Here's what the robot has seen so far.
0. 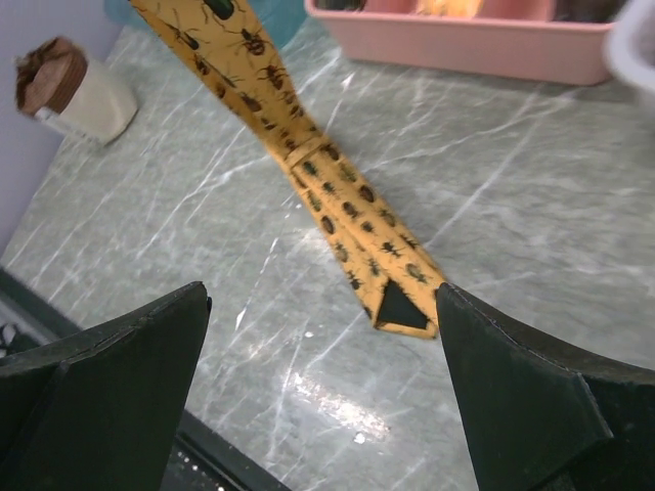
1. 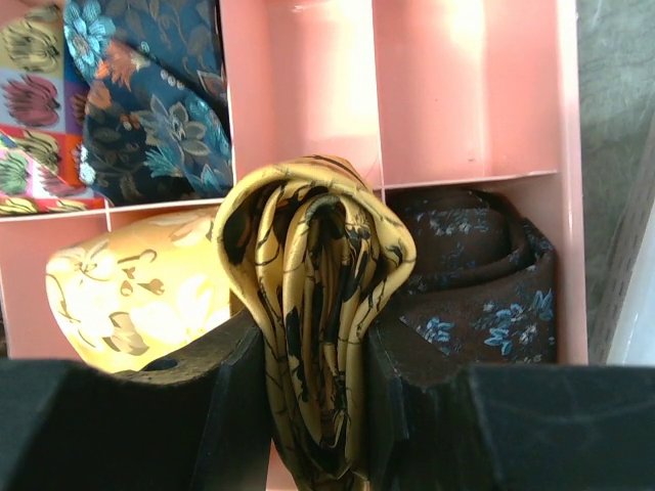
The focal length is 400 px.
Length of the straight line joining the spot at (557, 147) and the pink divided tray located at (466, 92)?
87 millimetres

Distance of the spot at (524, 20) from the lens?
150 millimetres

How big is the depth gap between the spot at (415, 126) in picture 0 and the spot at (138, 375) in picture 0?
325 millimetres

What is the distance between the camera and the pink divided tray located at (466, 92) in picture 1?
206 millimetres

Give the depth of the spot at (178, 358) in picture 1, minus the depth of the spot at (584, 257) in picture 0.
-248 millimetres

